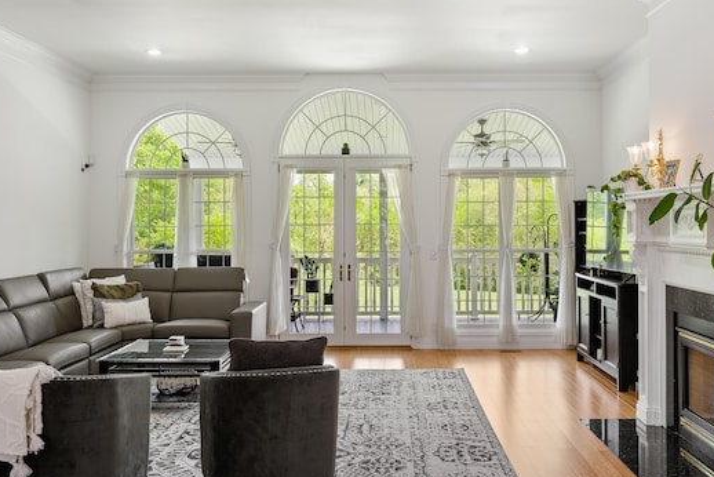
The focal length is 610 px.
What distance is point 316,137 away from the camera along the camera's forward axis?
24.2 ft

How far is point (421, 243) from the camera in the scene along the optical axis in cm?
719

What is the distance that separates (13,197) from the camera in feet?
19.2

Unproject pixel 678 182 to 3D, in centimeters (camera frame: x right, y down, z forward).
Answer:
(219, -38, 406)

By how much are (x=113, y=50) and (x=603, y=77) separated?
5.33 metres

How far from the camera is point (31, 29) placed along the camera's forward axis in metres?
5.61

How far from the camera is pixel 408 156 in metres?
7.18

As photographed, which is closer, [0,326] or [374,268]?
[0,326]

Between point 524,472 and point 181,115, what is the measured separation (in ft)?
18.8

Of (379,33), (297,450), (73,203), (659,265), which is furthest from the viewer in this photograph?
(73,203)

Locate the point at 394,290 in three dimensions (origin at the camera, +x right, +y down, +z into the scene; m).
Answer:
(0.46, 0.63, 7.35)

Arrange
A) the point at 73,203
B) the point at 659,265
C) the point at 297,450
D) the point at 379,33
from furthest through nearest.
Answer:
the point at 73,203 → the point at 379,33 → the point at 659,265 → the point at 297,450

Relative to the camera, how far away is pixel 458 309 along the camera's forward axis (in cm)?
724

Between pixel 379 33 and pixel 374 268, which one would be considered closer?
pixel 379 33

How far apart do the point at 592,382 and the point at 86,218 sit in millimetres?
5888

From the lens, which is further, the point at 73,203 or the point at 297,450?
the point at 73,203

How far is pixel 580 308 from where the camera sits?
6.43 m

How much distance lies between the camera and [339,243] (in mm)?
7344

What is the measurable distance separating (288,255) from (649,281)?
419 centimetres

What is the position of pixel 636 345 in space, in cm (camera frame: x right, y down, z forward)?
(247, 95, 530)

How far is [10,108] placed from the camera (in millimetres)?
5838

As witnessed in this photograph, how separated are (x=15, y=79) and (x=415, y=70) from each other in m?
4.09

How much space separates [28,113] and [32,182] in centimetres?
68
